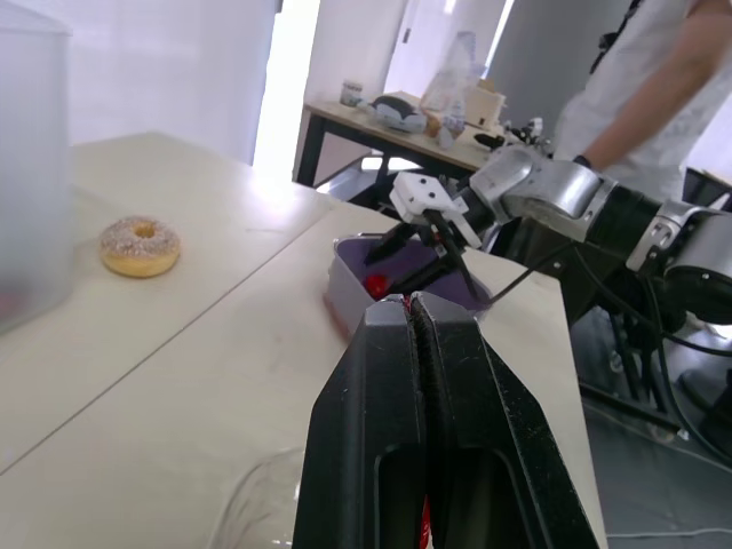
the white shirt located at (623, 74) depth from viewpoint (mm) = 921
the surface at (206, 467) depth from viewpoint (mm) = 300
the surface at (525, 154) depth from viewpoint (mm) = 412
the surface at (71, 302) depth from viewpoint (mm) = 397
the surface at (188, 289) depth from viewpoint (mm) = 456
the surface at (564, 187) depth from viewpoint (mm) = 379
